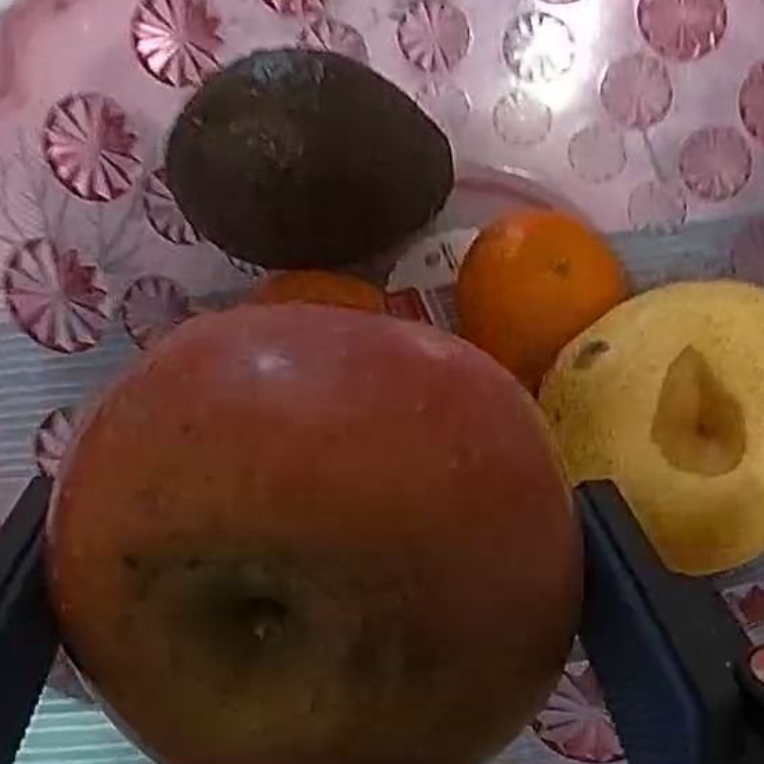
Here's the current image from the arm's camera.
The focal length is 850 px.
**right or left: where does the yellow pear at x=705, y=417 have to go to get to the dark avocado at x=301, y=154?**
left

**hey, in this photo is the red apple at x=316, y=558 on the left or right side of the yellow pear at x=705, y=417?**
left

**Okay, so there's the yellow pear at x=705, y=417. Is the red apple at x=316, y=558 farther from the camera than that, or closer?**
closer

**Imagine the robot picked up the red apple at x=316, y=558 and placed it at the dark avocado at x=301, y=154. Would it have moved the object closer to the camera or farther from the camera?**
farther

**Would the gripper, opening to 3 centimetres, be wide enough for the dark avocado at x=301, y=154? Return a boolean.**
false

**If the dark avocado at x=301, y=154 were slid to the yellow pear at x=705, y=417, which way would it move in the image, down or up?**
down

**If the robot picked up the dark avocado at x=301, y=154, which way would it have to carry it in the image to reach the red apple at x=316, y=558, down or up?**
down

